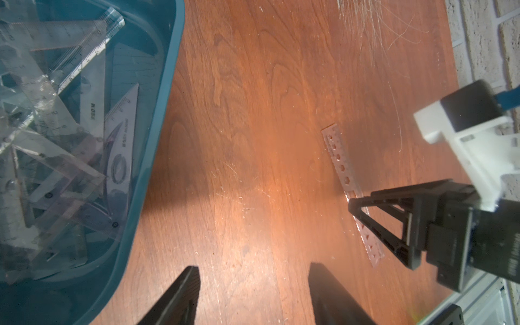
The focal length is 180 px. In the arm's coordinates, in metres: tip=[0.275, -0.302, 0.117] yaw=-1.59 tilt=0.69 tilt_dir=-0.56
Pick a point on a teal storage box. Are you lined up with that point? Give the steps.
Teal storage box: at (168, 84)
Going straight down, the gripper lands at: (217, 227)
Offset right in the image: about -0.048 m
Offset up in the image: about 0.103 m
Image right, in the arm's axes = (cos(yaw), sin(yaw)) = (cos(-1.59), sin(-1.59)) = (-0.019, -1.000)
Image up, in the arm's axes = (-sin(yaw), cos(yaw)) = (1.000, -0.019)
Move = offset right * image right + offset up * image up = -0.048 * (-0.019, -1.000) + 0.103 * (1.000, -0.019) = (0.104, 0.046) m
Target = tip + move = (0.275, -0.302) + (0.104, 0.046) = (0.379, -0.256) m
Distance to move = sqrt(0.104^2 + 0.046^2) = 0.114 m
Lined up (within 0.02 m)? 0.114 >= 0.02, so no
